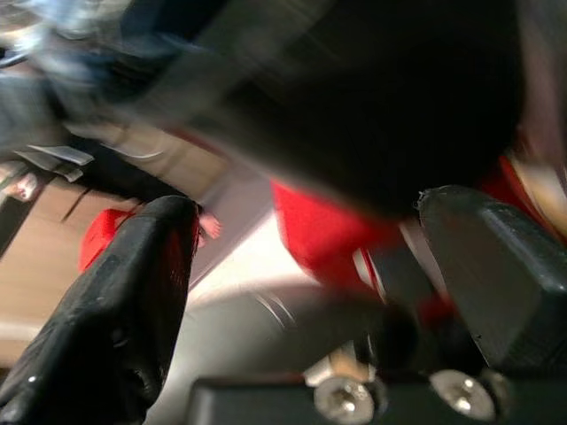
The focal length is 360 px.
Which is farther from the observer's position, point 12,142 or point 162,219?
point 12,142

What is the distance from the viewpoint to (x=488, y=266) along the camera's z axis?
0.244ft

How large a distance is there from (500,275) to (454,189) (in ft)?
0.097

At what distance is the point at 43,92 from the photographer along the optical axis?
276 mm

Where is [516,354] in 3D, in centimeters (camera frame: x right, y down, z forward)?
(4.5, 2.9, 7.0)

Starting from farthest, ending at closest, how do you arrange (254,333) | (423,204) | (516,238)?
1. (254,333)
2. (423,204)
3. (516,238)

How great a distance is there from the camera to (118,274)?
63 mm

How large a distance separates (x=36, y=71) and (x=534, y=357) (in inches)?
13.22

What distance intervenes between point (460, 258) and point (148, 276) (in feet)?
0.228

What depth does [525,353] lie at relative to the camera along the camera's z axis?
0.068 meters

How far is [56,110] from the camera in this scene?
285 millimetres

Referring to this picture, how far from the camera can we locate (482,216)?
7.6 cm

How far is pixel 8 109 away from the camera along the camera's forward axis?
0.276 m

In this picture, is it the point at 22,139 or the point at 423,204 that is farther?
the point at 22,139

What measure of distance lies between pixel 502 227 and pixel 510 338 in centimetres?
2.2

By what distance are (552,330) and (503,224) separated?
2.1 cm

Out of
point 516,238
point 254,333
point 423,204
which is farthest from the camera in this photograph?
point 254,333

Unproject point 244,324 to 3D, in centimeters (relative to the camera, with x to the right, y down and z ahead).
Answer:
(-3.2, 9.5, 29.2)

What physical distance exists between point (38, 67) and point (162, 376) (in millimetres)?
289

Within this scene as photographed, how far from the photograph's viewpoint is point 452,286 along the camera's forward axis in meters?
0.090

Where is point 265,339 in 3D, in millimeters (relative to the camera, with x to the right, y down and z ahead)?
(-15, 106, 288)

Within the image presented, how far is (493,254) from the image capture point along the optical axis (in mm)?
72

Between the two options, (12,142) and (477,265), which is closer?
(477,265)
